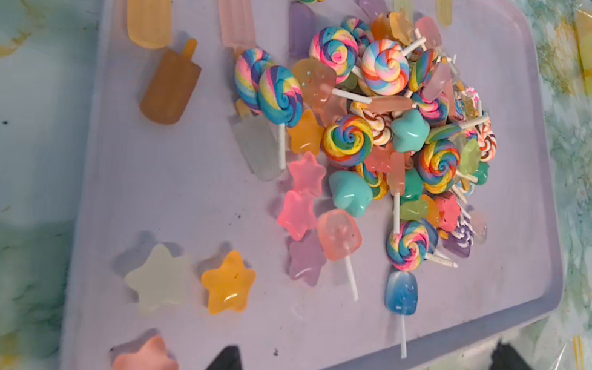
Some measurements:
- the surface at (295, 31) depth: 21 cm
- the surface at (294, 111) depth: 19 cm
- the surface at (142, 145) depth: 16 cm
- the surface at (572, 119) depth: 46 cm
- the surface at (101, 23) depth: 15 cm
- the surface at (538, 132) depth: 37 cm
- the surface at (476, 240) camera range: 29 cm
